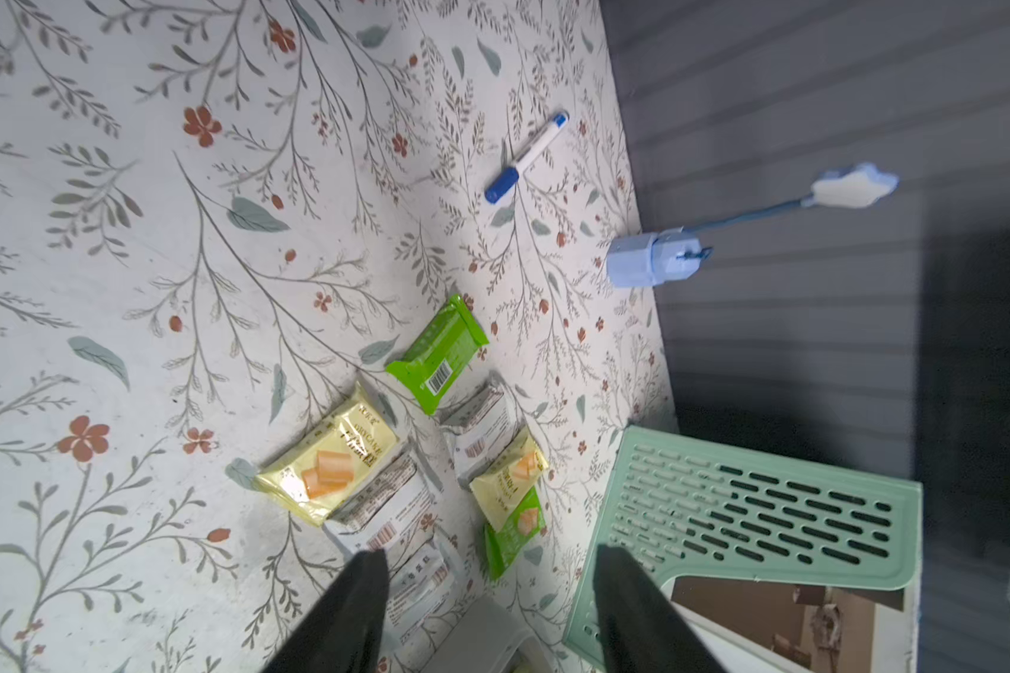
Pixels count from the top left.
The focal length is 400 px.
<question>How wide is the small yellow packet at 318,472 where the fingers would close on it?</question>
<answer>0.046 m.</answer>
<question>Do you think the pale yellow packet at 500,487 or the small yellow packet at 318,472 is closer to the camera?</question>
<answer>The small yellow packet.</answer>
